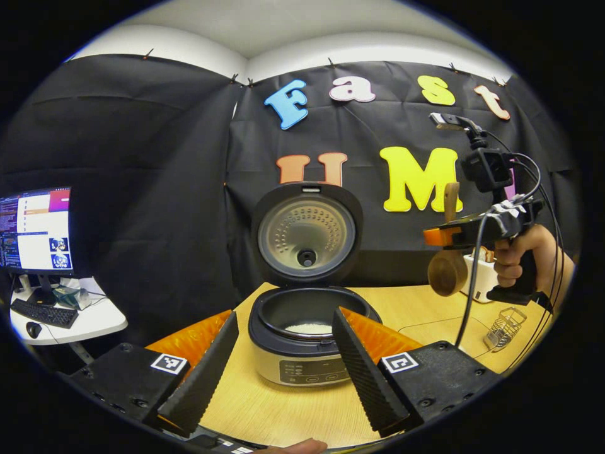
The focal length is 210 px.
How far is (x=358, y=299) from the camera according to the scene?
34.3 cm

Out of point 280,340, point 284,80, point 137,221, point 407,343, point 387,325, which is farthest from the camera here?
point 284,80

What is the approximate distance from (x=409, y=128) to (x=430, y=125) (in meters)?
0.111

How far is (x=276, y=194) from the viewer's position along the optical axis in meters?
0.341

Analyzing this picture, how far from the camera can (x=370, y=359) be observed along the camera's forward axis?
0.075 metres

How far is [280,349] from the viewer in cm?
20.9

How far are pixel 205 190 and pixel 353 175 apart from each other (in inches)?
26.35

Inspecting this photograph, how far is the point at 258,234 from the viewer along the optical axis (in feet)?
1.208

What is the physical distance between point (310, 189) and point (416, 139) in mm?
656

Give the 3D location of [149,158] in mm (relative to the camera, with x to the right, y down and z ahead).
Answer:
(-630, -329, 602)

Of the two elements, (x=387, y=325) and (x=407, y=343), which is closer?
(x=407, y=343)

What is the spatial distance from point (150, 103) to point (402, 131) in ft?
3.636

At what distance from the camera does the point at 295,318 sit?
39.4 centimetres

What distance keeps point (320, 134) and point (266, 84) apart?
0.565 m

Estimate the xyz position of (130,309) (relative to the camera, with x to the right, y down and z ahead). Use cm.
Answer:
(-72.0, 40.0, 53.4)

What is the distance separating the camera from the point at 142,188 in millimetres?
601

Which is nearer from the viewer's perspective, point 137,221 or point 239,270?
point 137,221

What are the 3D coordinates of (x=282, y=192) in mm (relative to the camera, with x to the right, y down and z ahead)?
(-34, -67, 339)

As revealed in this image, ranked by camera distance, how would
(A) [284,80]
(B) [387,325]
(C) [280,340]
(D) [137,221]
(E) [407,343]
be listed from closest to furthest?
(E) [407,343]
(C) [280,340]
(B) [387,325]
(D) [137,221]
(A) [284,80]

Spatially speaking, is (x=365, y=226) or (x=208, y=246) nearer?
(x=365, y=226)

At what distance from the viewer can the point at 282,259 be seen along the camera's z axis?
1.310 feet

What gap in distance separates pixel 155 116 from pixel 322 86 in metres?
0.834

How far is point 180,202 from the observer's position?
2.462 ft
